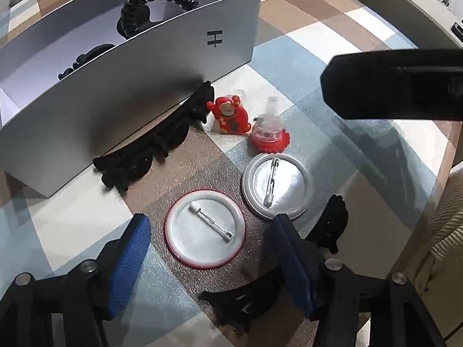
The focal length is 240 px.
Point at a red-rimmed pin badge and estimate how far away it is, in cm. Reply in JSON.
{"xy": [205, 229], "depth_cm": 12.0}
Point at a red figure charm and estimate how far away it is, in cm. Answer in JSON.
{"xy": [230, 118], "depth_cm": 13.7}
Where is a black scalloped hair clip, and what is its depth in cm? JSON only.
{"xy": [152, 143], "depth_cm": 13.3}
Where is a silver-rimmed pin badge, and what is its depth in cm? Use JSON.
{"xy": [277, 186], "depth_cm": 13.0}
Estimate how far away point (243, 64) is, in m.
0.175
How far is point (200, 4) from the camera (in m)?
0.174
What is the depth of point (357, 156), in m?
0.142
